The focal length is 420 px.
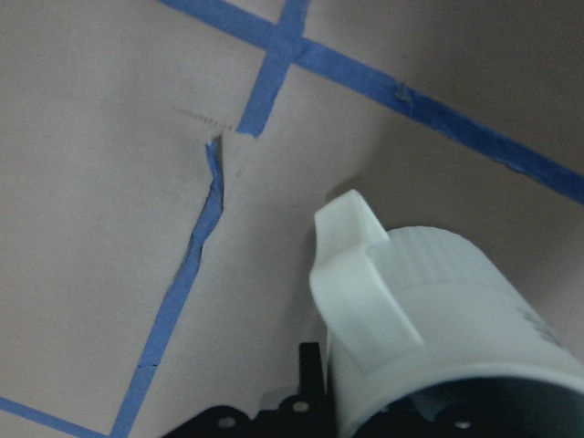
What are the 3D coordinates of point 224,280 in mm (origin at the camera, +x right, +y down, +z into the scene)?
(-33, 28, 200)

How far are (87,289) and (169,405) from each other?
0.080m

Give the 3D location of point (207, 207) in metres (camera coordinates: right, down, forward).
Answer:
(-0.038, -0.006, 0.186)

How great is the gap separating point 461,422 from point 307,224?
0.338ft

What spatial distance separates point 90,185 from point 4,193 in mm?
41

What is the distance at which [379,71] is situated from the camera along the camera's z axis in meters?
0.162

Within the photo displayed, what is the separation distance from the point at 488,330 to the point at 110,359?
190 mm

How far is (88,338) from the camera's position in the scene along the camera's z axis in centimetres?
21.7

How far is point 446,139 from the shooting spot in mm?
170

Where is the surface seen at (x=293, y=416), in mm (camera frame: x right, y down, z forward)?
(0, 51, 110)

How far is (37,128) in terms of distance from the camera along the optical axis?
0.574 ft

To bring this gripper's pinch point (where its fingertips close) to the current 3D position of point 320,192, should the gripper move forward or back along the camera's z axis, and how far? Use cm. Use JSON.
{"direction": "forward", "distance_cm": 2.1}

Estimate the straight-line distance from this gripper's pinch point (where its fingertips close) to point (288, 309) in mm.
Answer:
50

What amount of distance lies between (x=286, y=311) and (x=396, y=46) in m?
0.127

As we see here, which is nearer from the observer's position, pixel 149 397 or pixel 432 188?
pixel 432 188

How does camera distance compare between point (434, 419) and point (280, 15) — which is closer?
point (434, 419)

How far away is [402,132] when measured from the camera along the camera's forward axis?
170mm

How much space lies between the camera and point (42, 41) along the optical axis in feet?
0.530

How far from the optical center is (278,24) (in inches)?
6.16

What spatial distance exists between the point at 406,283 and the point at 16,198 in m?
0.170

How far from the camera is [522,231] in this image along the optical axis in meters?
0.185

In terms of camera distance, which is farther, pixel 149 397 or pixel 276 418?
pixel 149 397

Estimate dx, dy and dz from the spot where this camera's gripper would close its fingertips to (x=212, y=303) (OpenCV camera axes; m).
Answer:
(-0.052, -0.017, 0.045)

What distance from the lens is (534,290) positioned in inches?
7.73

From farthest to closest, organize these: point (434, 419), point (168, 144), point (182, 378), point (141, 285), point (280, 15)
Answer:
1. point (182, 378)
2. point (141, 285)
3. point (168, 144)
4. point (280, 15)
5. point (434, 419)

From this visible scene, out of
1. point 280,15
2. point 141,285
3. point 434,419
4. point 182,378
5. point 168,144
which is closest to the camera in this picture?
point 434,419

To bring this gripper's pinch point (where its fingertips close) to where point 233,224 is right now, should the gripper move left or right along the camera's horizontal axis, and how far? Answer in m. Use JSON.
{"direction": "left", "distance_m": 0.040}
